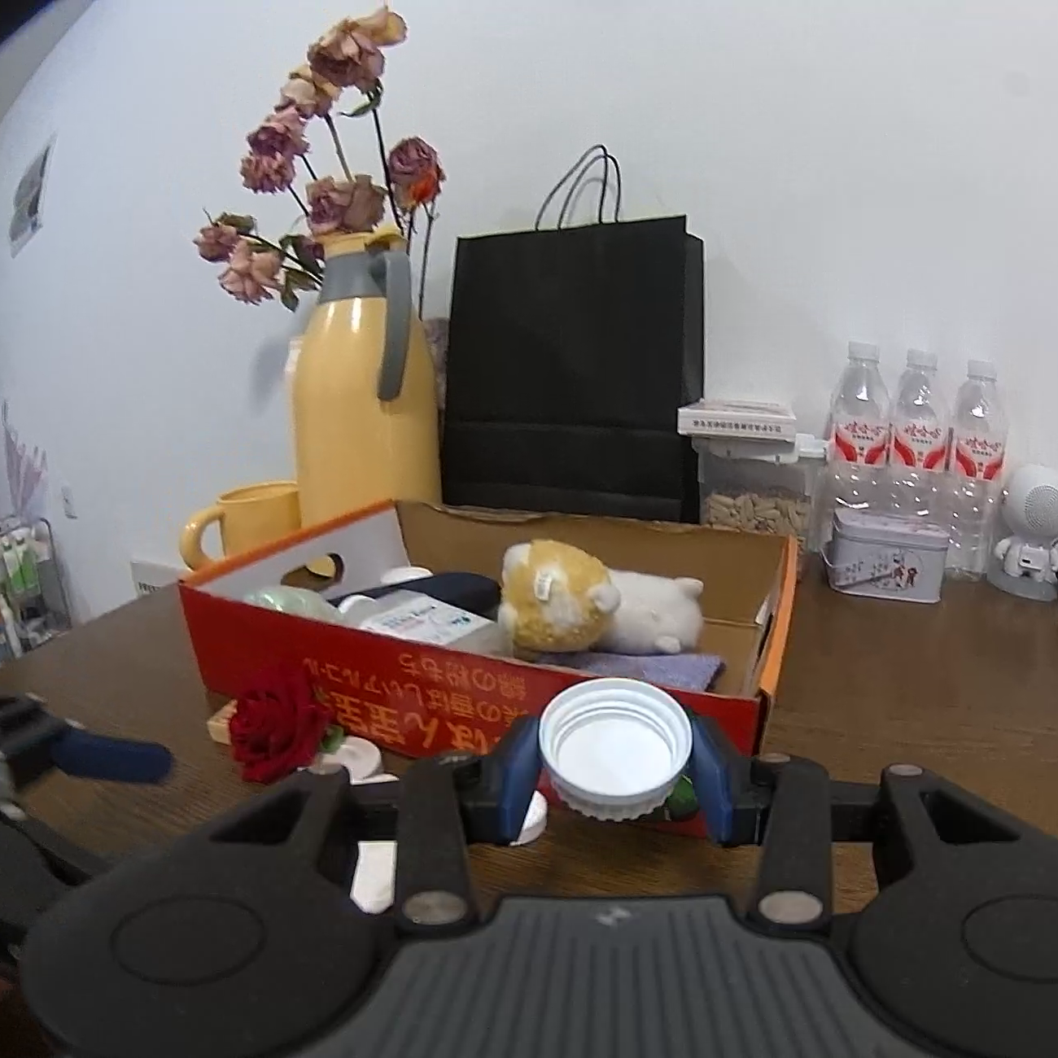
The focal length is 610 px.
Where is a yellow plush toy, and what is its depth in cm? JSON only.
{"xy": [557, 592], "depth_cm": 28.3}
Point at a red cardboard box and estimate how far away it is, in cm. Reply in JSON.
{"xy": [417, 699], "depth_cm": 24.6}
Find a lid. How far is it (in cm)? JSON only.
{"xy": [612, 740], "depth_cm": 14.4}
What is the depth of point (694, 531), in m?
0.42
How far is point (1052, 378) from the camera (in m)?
0.50
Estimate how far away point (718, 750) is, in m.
0.12
